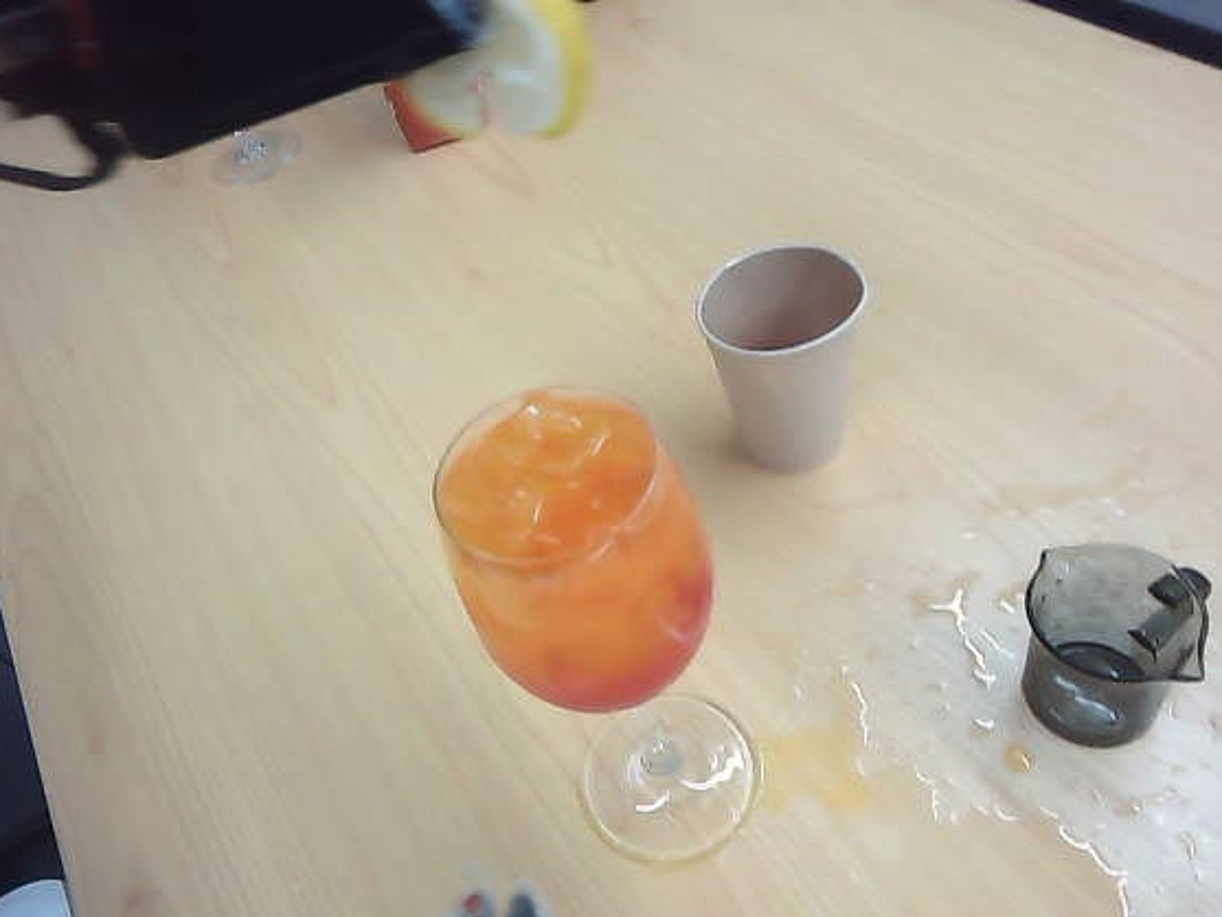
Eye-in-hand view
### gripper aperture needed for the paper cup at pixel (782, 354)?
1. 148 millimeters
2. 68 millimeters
2. 68 millimeters

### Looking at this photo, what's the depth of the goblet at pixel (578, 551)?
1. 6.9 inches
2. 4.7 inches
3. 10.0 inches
3. 10.0 inches

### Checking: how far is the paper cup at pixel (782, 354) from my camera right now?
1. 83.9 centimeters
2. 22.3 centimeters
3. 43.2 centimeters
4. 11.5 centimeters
3. 43.2 centimeters

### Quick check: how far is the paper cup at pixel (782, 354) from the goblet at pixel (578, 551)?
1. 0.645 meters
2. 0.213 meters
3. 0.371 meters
2. 0.213 meters

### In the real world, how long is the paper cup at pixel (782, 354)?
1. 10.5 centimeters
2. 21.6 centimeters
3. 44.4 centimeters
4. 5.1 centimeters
1. 10.5 centimeters

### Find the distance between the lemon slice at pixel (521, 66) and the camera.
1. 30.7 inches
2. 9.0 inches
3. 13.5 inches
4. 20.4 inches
2. 9.0 inches

